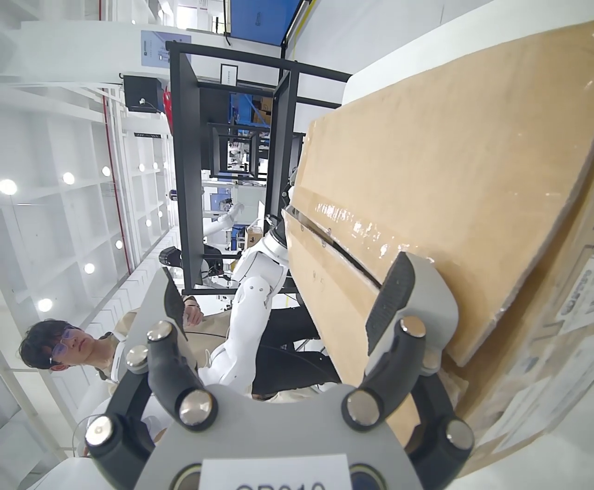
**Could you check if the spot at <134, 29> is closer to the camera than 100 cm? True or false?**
false

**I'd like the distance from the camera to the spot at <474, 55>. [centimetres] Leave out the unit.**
8.5

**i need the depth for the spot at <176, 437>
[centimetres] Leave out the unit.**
5.0

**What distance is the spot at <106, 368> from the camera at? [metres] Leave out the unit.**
0.874

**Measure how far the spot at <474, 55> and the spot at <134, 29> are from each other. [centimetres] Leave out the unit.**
418.0

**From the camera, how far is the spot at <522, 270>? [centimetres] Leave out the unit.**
7.0

